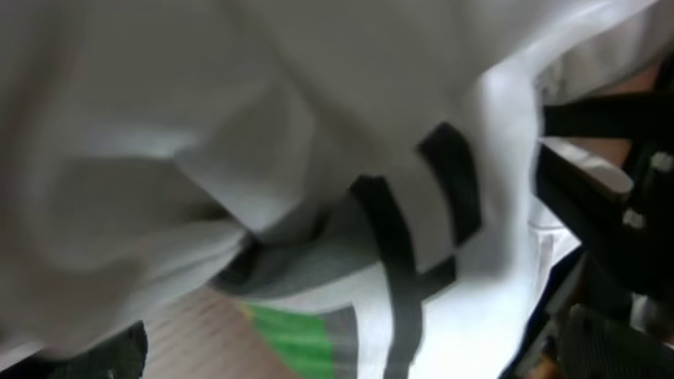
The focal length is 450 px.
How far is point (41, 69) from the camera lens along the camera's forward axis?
0.075 m

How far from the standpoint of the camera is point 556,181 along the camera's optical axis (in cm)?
16.3

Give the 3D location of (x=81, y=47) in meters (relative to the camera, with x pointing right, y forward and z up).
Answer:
(-0.044, 0.077, 0.025)

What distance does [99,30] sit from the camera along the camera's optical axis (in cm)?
7.8

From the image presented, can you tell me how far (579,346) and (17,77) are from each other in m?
0.113

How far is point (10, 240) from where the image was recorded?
0.082m

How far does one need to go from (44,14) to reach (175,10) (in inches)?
0.83

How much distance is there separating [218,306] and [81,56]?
7.8cm

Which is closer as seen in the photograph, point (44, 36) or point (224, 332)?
point (44, 36)

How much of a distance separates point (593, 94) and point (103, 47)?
16.2 centimetres

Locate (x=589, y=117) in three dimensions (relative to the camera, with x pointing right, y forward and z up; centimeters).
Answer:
(8.7, 14.8, 2.5)

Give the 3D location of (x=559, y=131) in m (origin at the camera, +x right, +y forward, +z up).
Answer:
(0.080, 0.157, 0.021)

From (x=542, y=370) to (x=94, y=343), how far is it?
15.65 inches

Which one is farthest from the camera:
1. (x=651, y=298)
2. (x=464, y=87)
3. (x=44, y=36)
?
(x=651, y=298)

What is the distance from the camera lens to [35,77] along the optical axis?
0.245 feet

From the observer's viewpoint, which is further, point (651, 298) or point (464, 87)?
point (651, 298)

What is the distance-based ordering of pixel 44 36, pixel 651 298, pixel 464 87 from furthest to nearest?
pixel 651 298 > pixel 464 87 > pixel 44 36

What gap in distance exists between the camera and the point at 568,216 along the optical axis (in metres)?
0.160

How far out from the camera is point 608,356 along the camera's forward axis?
0.077 meters

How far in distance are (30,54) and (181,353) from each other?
3.43 inches

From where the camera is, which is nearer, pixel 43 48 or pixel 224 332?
pixel 43 48

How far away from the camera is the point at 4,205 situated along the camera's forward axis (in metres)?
0.079

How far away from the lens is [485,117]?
10.4 cm
